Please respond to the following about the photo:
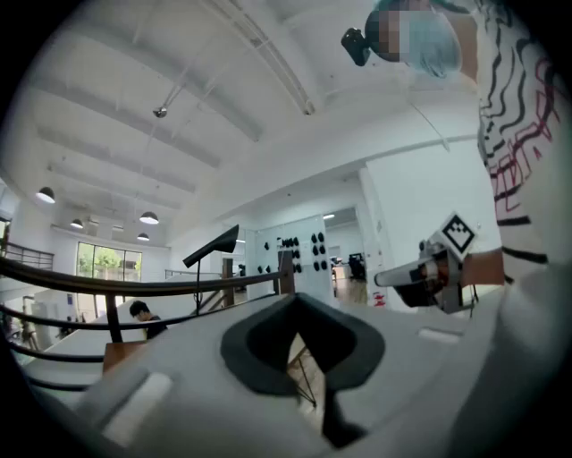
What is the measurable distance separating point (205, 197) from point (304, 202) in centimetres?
314.4

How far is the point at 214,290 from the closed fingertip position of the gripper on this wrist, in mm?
1141

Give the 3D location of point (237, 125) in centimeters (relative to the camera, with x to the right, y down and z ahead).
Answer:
(-115.6, -209.5, 231.7)

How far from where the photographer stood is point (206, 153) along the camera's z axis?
304.3cm

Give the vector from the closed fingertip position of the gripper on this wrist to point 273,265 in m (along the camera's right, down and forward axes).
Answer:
(-0.691, 1.325, 4.458)

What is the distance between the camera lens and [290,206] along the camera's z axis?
4536 millimetres

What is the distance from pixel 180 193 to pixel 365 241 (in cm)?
645.8

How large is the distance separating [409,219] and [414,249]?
342mm

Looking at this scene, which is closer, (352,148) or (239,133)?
(352,148)

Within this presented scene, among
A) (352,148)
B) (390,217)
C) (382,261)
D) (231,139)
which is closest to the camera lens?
(390,217)

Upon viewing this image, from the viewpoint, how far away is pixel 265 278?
59.07 inches

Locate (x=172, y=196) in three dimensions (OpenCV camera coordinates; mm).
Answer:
(-4685, -1156, 4194)

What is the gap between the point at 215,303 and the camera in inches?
83.92

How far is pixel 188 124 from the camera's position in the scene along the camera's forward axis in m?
2.105

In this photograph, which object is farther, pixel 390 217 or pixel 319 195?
pixel 319 195

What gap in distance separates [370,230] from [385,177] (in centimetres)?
212.3

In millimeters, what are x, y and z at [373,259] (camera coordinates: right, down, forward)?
(1573, 667, 2369)

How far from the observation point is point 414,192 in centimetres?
126.8

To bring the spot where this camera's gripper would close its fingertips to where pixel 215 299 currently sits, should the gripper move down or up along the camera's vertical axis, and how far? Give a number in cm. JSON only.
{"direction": "down", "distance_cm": 136.0}

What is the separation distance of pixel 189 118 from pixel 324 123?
9.139 ft

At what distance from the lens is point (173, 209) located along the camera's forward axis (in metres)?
4.779

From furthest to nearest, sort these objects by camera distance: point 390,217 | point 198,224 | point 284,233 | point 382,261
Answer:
point 284,233 → point 198,224 → point 382,261 → point 390,217

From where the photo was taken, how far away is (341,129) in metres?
1.786

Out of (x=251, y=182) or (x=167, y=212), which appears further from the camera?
(x=167, y=212)

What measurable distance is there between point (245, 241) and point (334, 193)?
3.493m

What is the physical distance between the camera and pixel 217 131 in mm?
2462

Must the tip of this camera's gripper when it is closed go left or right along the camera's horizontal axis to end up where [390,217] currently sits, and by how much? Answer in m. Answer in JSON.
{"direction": "right", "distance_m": 1.142}
